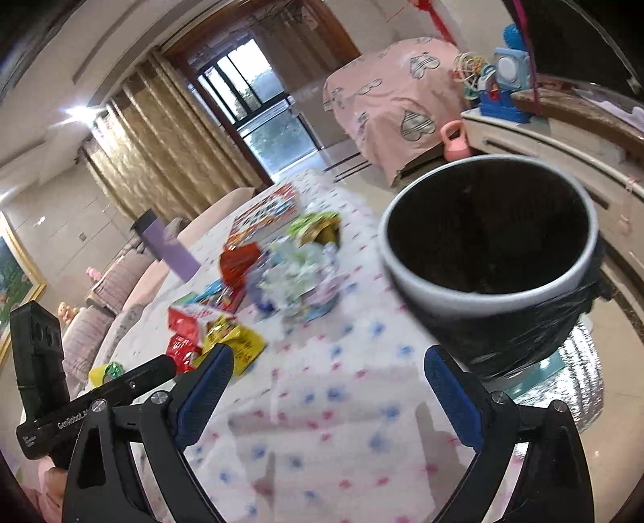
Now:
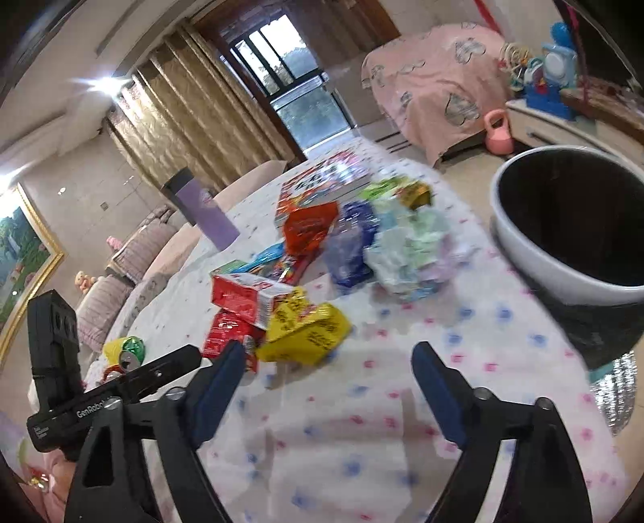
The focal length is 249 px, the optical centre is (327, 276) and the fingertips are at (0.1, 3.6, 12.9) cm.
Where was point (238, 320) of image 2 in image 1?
[186, 340]
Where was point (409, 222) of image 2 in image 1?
[296, 258]
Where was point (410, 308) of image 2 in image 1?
[307, 327]
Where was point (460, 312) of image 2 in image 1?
[344, 329]
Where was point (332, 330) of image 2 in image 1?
[249, 346]
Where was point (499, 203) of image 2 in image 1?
[386, 229]
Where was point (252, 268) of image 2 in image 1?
[201, 299]
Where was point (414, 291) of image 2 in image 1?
[307, 313]
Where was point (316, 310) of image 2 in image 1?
[231, 331]
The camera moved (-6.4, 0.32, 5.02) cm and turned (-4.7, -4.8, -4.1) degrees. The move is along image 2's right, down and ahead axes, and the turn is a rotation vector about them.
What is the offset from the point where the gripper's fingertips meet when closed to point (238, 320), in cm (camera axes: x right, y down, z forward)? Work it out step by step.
Match in image 1: (186, 340)
Lens distortion: too large to triangulate
Depth by eye ≈ 21.5 cm
Right of the camera ≈ -8.2 cm
Down from the camera ≈ 4.0 cm
Offset = (right, down, depth) − fingertips = (-8.2, 4.0, 21.5) − (0.1, 3.6, 12.9) = (-8.3, 0.4, 8.6) cm
Between the fingers? no
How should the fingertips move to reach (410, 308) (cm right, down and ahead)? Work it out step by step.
Match in image 1: (307, 327)
Lens distortion: small
Corrected for the turn = (307, 327) rotated by (4.7, 4.8, 4.1) degrees = (325, 305)
Parallax in x = 325 − 410 = -85 px
Pixels from centre = 325 − 327 = -2 px
Depth = (focal length × move right − pixels from centre × move ahead) ÷ parallax = (249 × (-6.4) − (-2) × 5.02) ÷ (-85) = (-1593.6 − (-10.04)) ÷ (-85) = -1583.56 ÷ (-85) = 18.6 cm
Right of the camera ≈ 6.5 cm
Down from the camera ≈ 2.5 cm
Offset = (right, down, depth) − fingertips = (6.5, 2.5, 18.6) − (0.1, 3.6, 12.9) = (6.4, -1.1, 5.7) cm
Between the fingers? no
